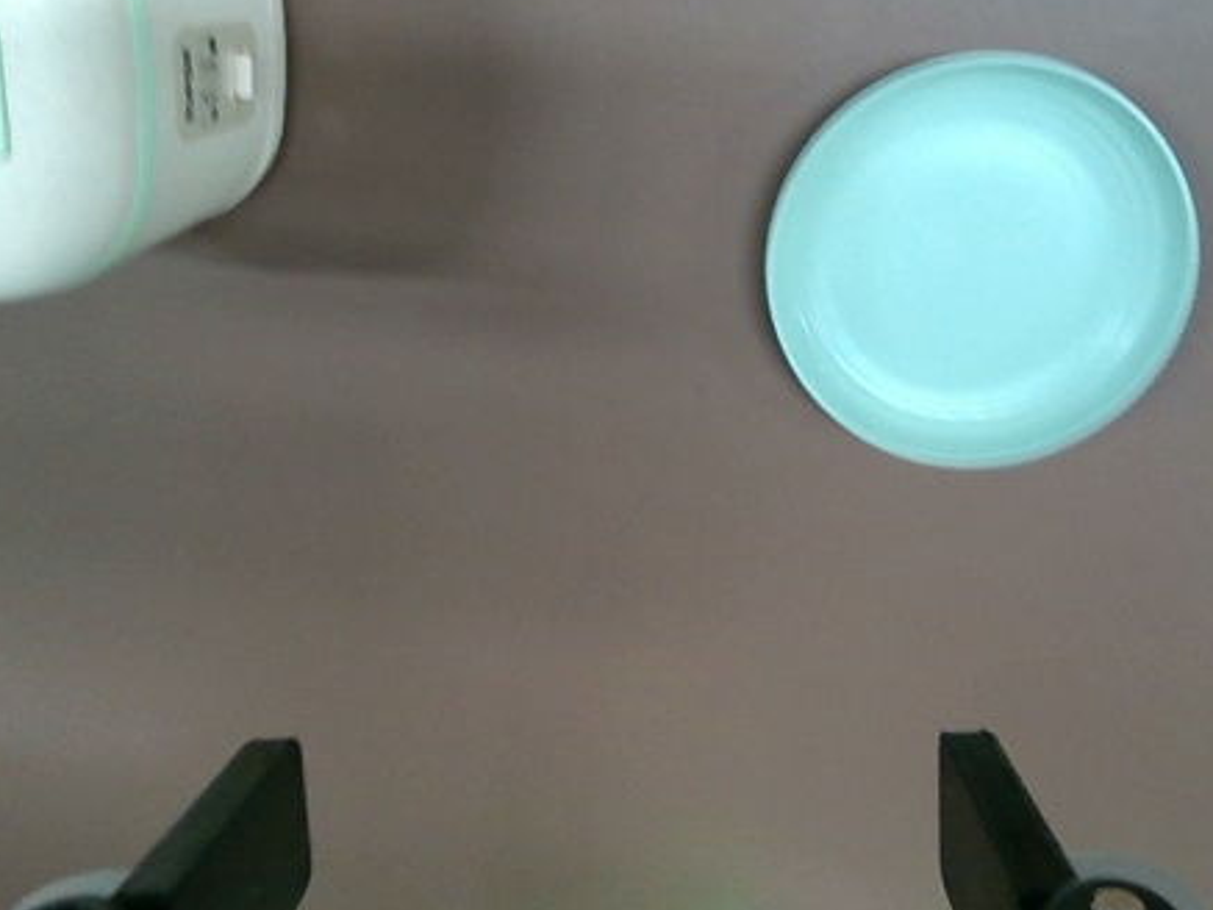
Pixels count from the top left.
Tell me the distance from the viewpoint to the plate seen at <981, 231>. 50.8 cm
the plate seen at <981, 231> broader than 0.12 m Yes
